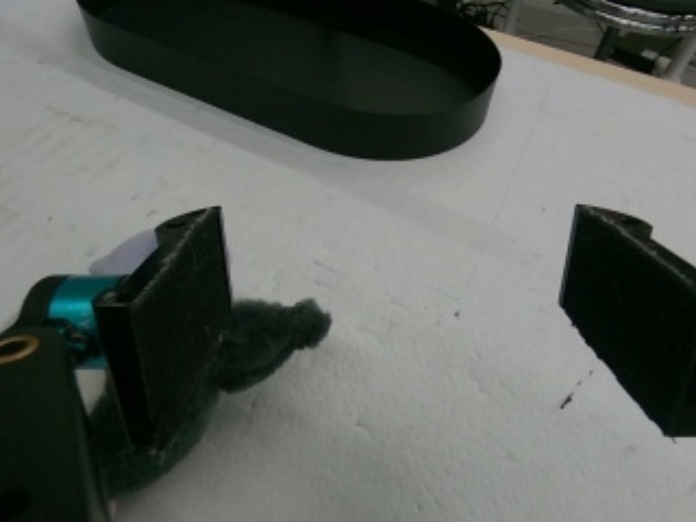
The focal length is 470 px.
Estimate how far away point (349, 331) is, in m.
0.190
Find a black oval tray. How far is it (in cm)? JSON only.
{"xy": [364, 75], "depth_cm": 32.2}
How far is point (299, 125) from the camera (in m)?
0.261
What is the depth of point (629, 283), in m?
0.088
